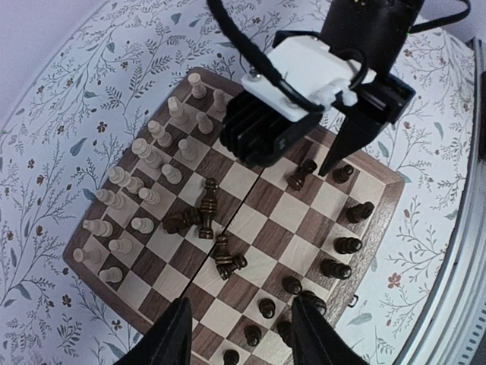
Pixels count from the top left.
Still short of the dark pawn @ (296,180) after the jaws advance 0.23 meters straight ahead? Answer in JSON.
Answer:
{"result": false}
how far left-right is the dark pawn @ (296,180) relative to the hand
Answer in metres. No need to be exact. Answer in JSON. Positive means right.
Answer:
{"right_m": 0.05}
